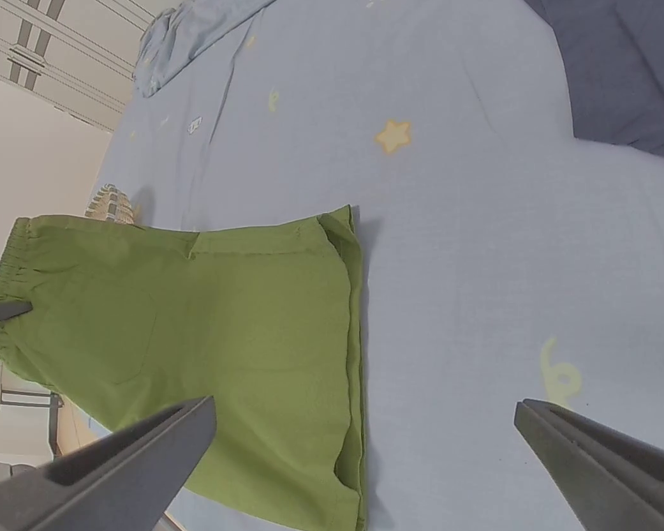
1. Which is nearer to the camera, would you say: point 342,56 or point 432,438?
point 432,438
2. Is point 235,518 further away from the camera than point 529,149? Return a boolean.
true
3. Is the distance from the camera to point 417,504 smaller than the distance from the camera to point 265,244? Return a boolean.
true
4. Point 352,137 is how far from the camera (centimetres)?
30.8 centimeters
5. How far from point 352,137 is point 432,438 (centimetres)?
26.7 centimeters
